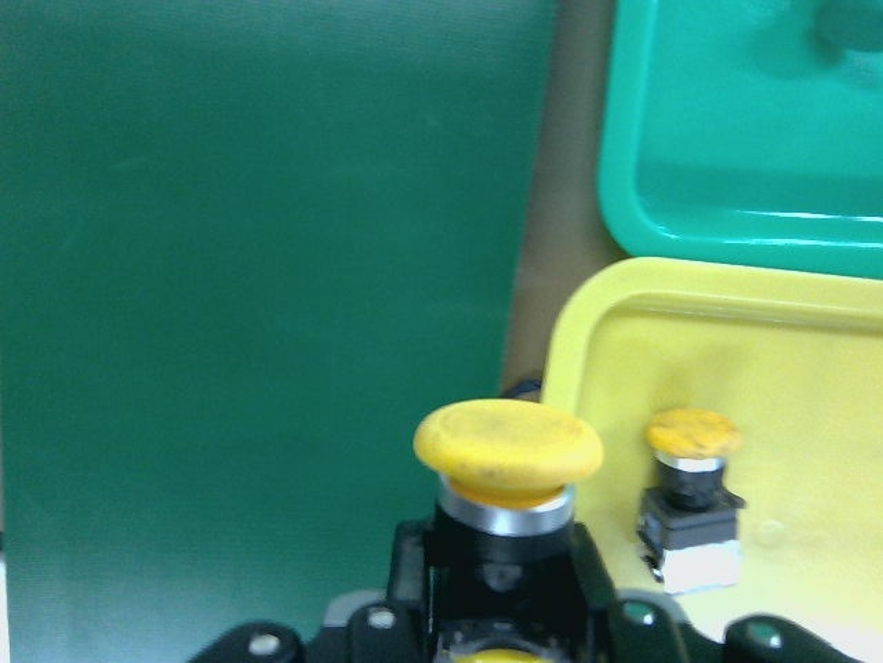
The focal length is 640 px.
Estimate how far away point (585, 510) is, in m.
0.29
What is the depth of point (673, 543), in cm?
27.5
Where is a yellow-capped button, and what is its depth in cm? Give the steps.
Location: (511, 455)
Opposite edges: (417, 453), (602, 453)
Span in pixels = 602 − 417 = 185 px
Physical span ≈ 4.1 cm
Depth = focal length × physical span ÷ span in pixels = 640 × 4.1 ÷ 185 = 14.2 cm
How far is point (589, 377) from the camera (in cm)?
27.8
